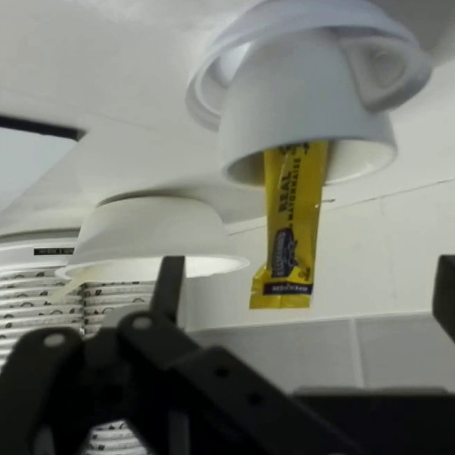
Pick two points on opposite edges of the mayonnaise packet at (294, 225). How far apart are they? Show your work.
Actual size ≈ 1.9 cm
Endpoints: (266, 223), (318, 227)
Size in pixels = sqrt((318 - 266)^2 + (227 - 223)^2) = 52 px
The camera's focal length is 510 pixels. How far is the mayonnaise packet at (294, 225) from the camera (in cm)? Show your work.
Depth = focal length * actual size / size in pixels = 510 * 1.9 / 52 = 18.6 cm
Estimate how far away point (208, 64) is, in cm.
18.0
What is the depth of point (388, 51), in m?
0.164
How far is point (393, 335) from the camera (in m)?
0.439
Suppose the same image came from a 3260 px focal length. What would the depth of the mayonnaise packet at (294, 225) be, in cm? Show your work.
Depth = focal length * actual size / size in pixels = 3260 * 1.9 / 52 = 119.1 cm
